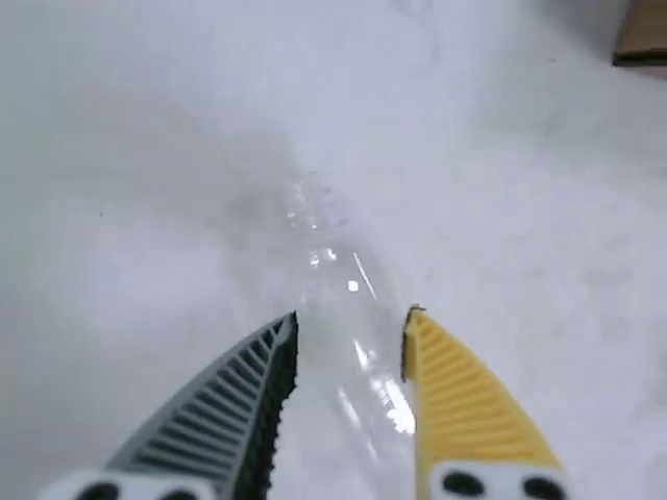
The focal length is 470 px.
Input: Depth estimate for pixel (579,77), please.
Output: 14.0 cm.
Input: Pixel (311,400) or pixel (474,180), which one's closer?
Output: Pixel (474,180).
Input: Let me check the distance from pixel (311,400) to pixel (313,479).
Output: 3.6 cm.
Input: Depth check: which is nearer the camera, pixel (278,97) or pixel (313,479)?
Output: Pixel (278,97).
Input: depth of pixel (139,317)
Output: 16.5 cm.
